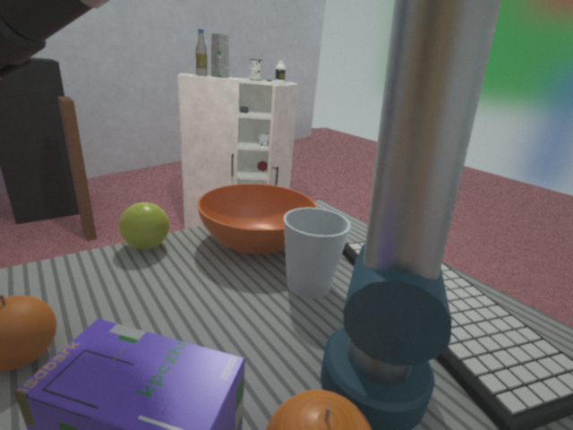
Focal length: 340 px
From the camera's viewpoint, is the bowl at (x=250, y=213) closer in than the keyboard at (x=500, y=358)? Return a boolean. False
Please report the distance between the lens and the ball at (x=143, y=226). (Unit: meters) I'd estimate 0.448 m.
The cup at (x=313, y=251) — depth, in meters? It's roughly 0.376 m from the lens.
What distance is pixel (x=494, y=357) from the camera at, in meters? That's 0.330 m.
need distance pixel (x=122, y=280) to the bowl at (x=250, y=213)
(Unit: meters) That's roughly 0.235 m.
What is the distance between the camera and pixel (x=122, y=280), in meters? Looks like 0.415 m.
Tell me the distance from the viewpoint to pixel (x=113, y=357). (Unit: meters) I'd say 0.217 m.
